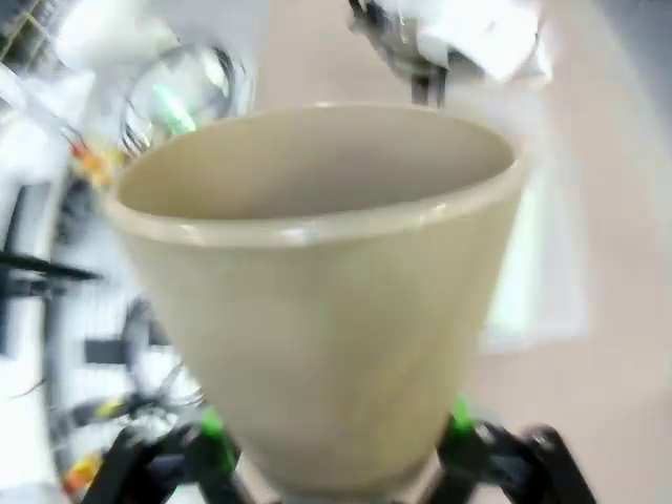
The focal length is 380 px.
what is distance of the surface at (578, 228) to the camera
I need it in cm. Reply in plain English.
The surface at (578, 228) sits 41.0 cm from the camera.

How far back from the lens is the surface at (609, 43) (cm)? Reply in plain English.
Measured from the camera, the surface at (609, 43) is 44.4 cm away.

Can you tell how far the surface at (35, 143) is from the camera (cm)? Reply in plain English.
The surface at (35, 143) appears at a camera distance of 72.3 cm.

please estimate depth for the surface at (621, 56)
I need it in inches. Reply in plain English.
The surface at (621, 56) has a depth from the camera of 17.2 in.

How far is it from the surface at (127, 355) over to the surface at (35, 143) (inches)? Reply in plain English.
The real-world distance between the surface at (127, 355) and the surface at (35, 143) is approximately 24.5 in.

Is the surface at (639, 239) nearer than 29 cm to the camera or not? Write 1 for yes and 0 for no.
0

